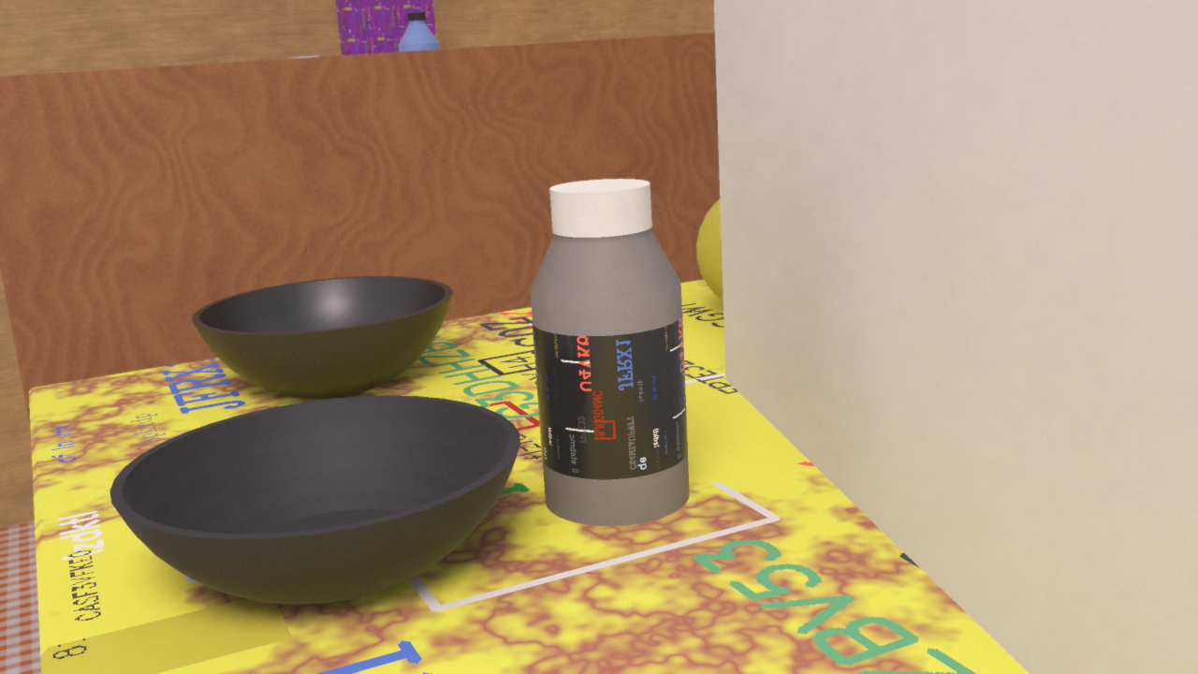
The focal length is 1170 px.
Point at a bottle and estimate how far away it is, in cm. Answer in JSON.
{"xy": [609, 359], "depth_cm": 34.0}
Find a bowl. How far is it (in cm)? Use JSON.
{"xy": [318, 490], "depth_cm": 37.1}
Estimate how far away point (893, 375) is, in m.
0.320
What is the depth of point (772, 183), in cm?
40.6
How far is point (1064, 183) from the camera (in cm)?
22.9
